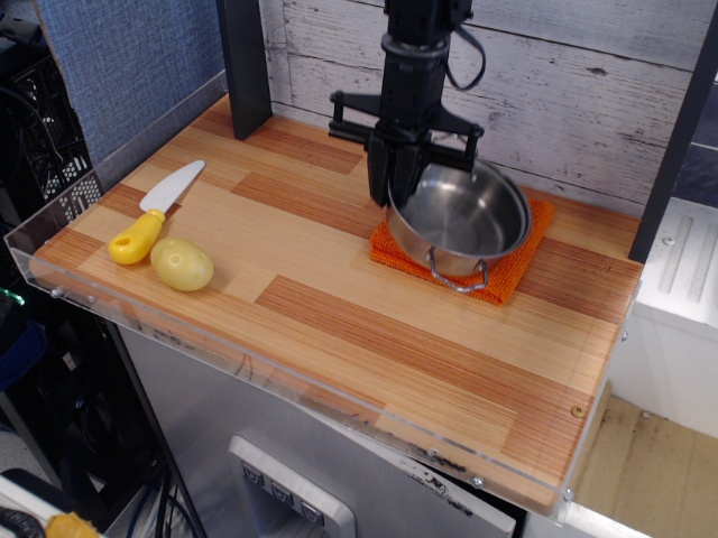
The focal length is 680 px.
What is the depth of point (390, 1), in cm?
39.0
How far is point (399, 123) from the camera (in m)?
0.424
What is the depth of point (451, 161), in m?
0.435
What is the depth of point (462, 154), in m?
0.432
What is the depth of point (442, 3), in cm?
38.6
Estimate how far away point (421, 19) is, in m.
0.386
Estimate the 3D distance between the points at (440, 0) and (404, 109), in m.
0.067
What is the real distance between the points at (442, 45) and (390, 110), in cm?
4.9
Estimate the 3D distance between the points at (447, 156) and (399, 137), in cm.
3.4
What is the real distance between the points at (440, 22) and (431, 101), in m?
0.051
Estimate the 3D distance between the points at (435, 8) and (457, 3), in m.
0.014
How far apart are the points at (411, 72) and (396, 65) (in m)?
0.010
